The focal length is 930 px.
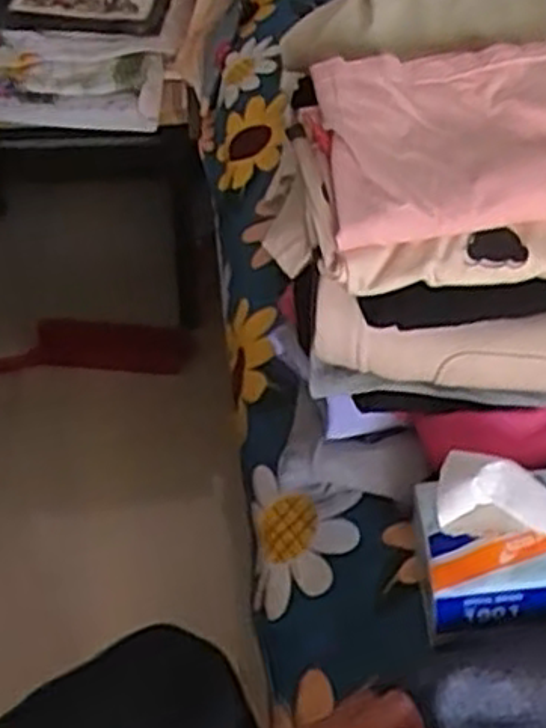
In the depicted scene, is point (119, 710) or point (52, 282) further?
point (52, 282)

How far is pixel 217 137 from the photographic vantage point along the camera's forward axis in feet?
3.877

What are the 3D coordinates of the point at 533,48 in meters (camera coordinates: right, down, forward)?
(0.189, -0.229, 0.641)

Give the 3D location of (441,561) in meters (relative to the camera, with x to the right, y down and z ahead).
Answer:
(0.105, 0.122, 0.588)

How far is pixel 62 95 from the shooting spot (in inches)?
48.75

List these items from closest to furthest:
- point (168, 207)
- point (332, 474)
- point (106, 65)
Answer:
point (332, 474) → point (106, 65) → point (168, 207)

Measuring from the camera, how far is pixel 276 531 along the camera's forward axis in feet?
2.397

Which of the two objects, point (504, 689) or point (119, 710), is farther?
point (119, 710)

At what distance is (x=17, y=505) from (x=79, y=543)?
0.396 feet

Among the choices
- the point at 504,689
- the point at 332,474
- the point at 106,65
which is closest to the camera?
the point at 504,689

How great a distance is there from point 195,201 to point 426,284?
51.86 inches

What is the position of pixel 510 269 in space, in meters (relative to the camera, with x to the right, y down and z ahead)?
(0.154, -0.061, 0.586)

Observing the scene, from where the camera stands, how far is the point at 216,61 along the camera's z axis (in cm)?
125.5

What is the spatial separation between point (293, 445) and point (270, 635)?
132mm

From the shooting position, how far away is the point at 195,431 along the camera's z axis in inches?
62.21

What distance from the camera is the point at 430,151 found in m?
0.609

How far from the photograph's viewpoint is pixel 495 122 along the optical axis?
0.616 metres

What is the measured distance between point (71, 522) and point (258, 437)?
36.10 inches

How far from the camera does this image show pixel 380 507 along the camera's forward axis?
685 millimetres

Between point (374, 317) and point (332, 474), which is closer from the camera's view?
point (374, 317)

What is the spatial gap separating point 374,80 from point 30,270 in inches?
56.17

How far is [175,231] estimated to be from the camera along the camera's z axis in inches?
74.10

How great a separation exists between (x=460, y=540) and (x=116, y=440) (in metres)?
1.057
